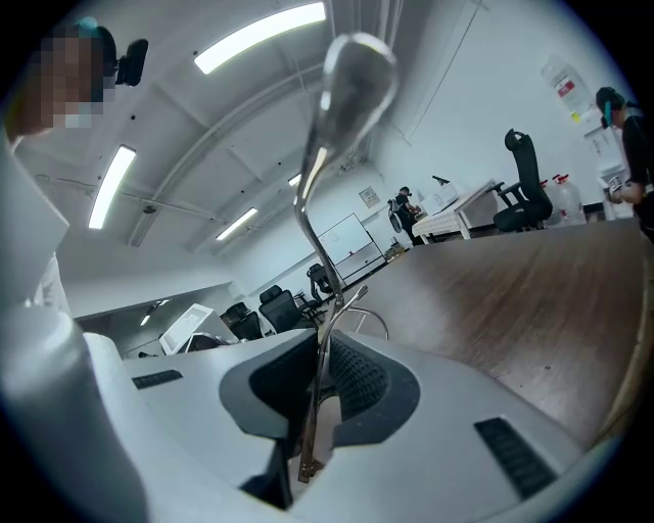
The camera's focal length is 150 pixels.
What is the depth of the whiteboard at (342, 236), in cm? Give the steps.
Physical span ≈ 84.4 cm
Endpoints: (335, 225), (353, 252)
Span in pixels = √((353 - 335)² + (252 - 225)²) = 32 px
Distance from the camera = focal length · physical span / span in pixels = 150 · 84.4 / 32 = 395.6 cm
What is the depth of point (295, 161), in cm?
317.3
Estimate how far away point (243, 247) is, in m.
4.616
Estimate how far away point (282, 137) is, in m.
2.498
